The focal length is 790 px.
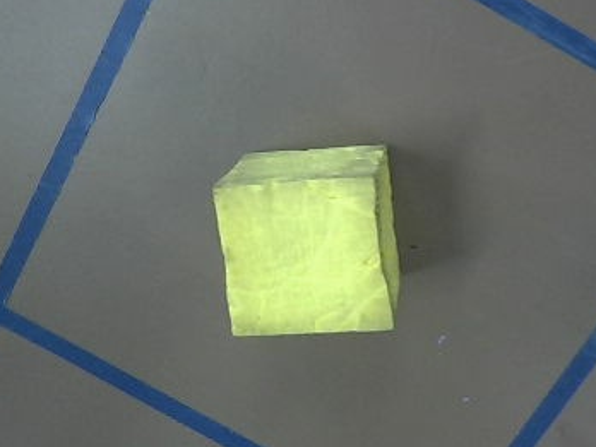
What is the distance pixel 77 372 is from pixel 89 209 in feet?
0.268

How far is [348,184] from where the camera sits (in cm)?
27.8

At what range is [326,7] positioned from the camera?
320 mm

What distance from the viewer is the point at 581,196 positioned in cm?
32.4

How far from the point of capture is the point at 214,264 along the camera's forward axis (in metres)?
0.363

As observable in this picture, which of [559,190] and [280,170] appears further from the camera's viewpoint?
[559,190]

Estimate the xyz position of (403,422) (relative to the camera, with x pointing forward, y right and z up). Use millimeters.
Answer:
(371, 49, -92)

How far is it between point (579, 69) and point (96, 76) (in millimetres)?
203

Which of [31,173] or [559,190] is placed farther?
[31,173]

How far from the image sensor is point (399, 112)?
327 millimetres

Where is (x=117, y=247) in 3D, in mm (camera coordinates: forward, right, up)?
(369, -81, -10)

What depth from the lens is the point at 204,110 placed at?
0.342 m

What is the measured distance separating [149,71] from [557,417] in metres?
0.237

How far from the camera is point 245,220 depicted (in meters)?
0.287

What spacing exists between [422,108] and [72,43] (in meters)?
0.151

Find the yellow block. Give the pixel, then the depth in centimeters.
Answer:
(305, 240), 28.5 centimeters

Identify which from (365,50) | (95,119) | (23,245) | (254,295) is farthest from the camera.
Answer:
(23,245)

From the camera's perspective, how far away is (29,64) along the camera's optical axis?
1.148 feet
